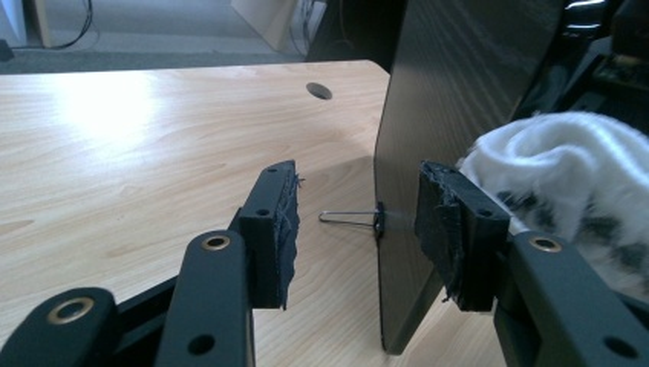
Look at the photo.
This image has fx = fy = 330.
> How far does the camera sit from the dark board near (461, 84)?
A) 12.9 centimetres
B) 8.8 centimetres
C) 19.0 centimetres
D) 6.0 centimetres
C)
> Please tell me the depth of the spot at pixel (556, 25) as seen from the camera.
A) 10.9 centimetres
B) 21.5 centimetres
A)
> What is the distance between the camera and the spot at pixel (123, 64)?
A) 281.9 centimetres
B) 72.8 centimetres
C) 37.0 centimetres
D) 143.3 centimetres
D)
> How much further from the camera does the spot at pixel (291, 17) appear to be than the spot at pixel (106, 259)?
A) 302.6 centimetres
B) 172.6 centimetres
B)
